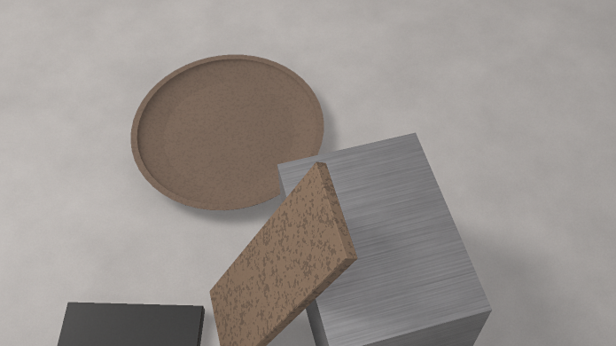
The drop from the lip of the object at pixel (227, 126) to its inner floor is 8 millimetres.
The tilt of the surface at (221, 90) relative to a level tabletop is 0°.
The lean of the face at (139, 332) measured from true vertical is 90°.
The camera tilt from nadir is 33°.
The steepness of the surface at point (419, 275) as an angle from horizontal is 0°.
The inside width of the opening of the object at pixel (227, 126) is 130 millimetres.
